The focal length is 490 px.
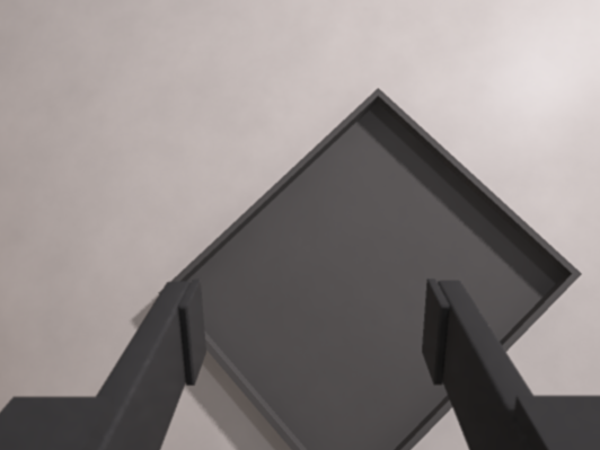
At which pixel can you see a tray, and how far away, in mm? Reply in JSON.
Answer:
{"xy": [359, 288], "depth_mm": 450}

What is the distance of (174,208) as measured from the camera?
1.585ft

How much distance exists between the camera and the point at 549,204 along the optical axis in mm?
449

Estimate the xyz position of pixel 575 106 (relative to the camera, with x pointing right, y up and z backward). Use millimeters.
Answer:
(263, 113, -462)

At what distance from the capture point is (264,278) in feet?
1.508

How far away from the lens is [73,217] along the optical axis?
49.1cm

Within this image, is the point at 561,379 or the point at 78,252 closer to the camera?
the point at 561,379

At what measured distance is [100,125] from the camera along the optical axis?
1.659 feet

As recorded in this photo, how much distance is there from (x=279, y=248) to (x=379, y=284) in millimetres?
98

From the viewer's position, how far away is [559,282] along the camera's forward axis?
16.82 inches

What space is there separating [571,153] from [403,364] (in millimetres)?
250

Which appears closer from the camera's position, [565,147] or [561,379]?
[561,379]

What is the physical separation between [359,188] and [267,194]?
0.284ft

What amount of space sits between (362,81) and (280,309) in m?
0.236

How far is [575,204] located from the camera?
1.465 feet

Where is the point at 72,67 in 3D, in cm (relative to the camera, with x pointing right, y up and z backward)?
(-24.0, 16.6, -52.0)

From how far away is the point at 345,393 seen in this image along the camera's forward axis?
0.436m
